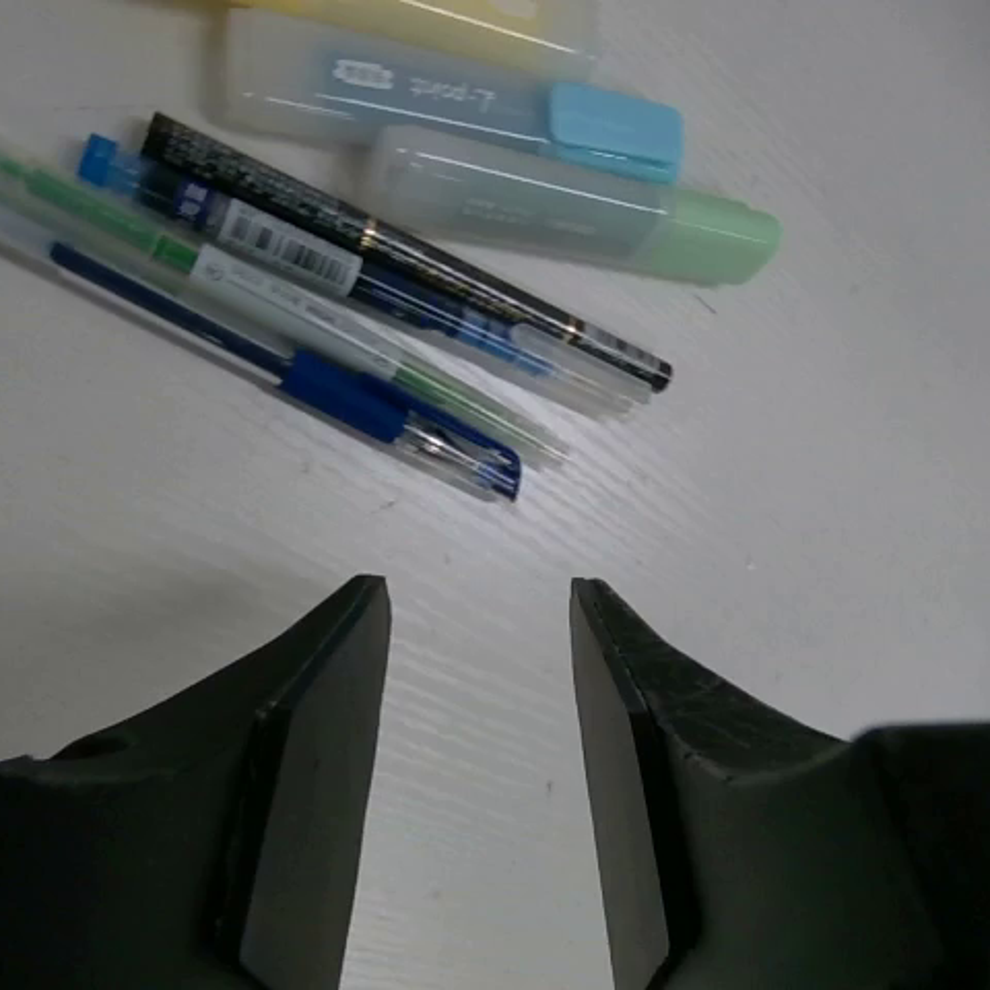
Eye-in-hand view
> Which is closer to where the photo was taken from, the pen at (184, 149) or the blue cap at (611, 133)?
The pen
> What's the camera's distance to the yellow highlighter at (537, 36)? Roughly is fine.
19 cm
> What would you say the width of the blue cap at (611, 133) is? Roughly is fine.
2 cm
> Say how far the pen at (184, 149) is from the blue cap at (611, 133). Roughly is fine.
10 cm
